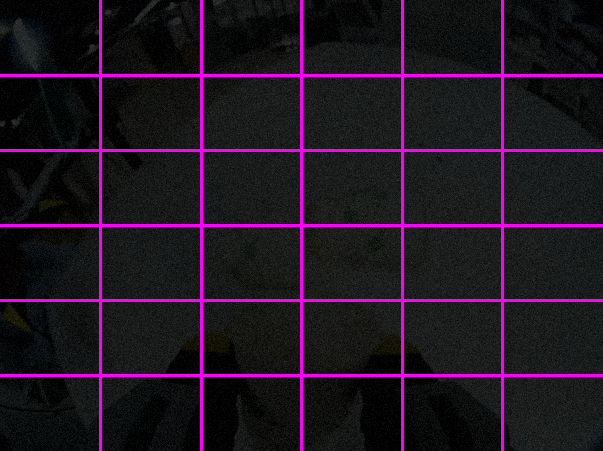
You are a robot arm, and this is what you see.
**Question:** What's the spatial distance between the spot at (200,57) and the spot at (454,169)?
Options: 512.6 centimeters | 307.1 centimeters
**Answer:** 512.6 centimeters

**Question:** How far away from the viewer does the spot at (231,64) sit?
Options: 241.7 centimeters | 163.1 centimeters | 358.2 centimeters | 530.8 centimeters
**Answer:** 358.2 centimeters

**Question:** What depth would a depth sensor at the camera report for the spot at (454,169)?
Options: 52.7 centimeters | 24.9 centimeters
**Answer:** 24.9 centimeters

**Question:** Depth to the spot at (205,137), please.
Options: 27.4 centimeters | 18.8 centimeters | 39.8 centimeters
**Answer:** 39.8 centimeters

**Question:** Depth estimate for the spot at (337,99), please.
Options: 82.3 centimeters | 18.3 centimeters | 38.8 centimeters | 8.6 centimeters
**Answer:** 38.8 centimeters

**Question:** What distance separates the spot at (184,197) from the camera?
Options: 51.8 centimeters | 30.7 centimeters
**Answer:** 30.7 centimeters

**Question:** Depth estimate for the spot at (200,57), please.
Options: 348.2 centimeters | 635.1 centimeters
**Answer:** 348.2 centimeters

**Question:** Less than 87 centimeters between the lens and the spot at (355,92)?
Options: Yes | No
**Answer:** Yes

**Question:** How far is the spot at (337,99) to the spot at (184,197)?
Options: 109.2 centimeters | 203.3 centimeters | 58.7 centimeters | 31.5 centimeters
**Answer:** 31.5 centimeters

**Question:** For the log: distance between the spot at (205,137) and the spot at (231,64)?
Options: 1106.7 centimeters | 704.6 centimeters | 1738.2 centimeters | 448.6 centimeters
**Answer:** 448.6 centimeters

